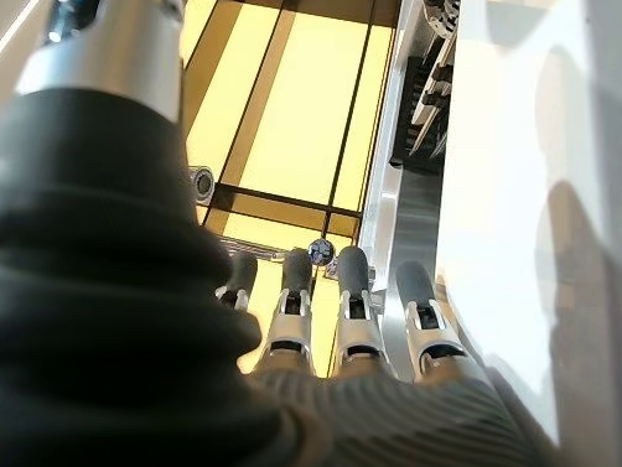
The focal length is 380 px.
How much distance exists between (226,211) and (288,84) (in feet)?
1.081

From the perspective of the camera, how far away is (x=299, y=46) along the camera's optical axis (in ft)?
2.895

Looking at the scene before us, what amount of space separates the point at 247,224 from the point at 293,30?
1.697 ft

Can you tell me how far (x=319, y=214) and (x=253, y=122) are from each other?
27.3 centimetres

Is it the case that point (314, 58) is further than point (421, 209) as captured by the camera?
Yes

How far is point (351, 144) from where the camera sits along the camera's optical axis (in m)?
0.779

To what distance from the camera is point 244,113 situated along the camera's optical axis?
2.676ft

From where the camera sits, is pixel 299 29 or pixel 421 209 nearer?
pixel 421 209

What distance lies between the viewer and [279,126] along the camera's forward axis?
2.647 ft

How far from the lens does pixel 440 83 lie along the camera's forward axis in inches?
16.88

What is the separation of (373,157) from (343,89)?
0.214m

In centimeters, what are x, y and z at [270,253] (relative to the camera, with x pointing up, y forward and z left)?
(-3.0, 61.0, 6.3)

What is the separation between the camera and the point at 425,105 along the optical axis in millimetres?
467

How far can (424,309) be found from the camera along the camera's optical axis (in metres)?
0.124

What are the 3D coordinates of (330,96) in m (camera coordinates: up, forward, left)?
(0.310, 0.835, -0.044)

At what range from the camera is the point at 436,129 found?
0.523 m

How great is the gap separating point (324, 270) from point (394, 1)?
70.0 cm

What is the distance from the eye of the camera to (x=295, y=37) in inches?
35.12

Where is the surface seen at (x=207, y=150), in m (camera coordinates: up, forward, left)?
(0.174, 0.787, 0.215)

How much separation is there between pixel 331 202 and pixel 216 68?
1.436ft
